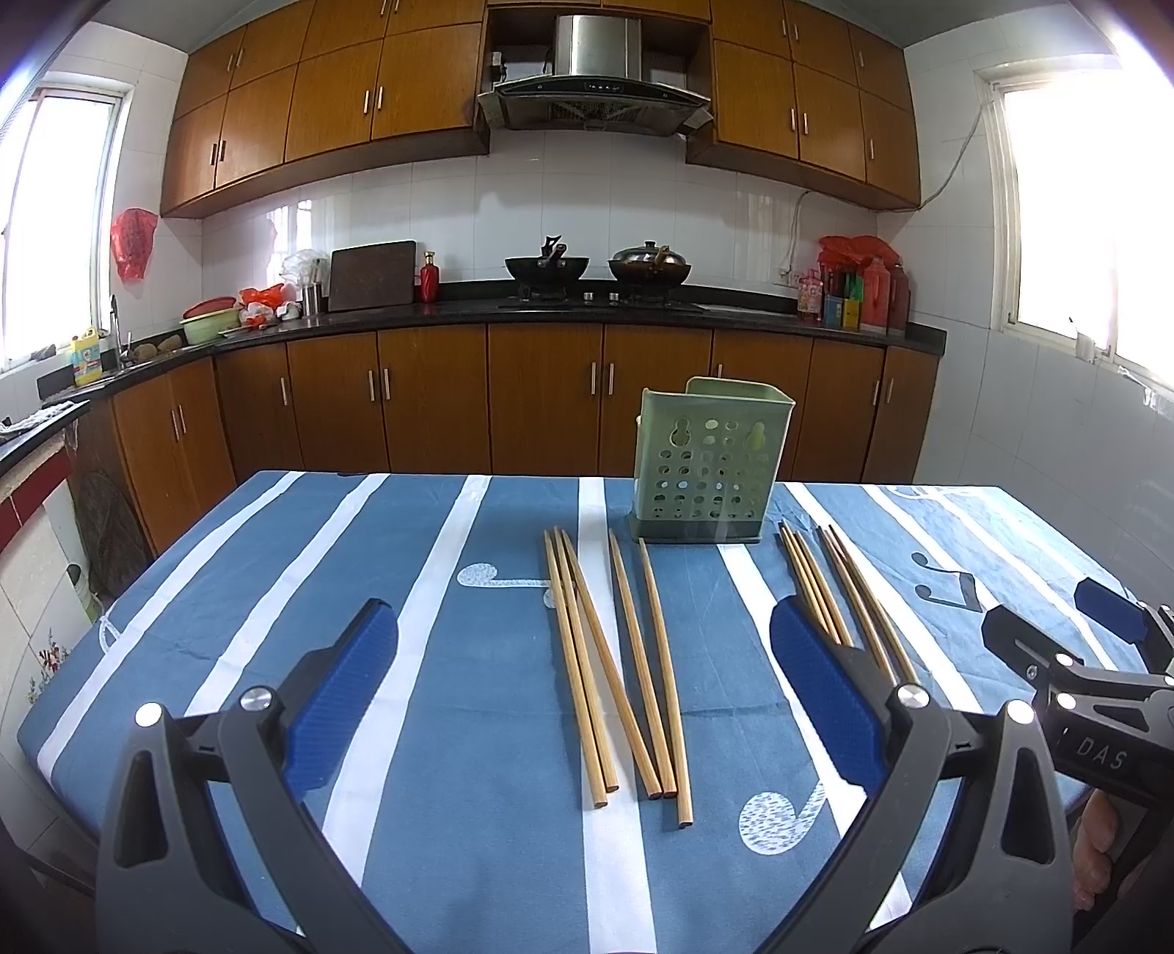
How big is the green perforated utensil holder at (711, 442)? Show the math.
Physical span ≈ 15.8 cm
Opposite edges: (705, 542), (719, 379)
Apparent span = √((719 − 705)² + (542 − 379)²) = 164 px
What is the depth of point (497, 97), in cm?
118.7
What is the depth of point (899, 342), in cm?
152.7
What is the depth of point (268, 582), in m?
0.323
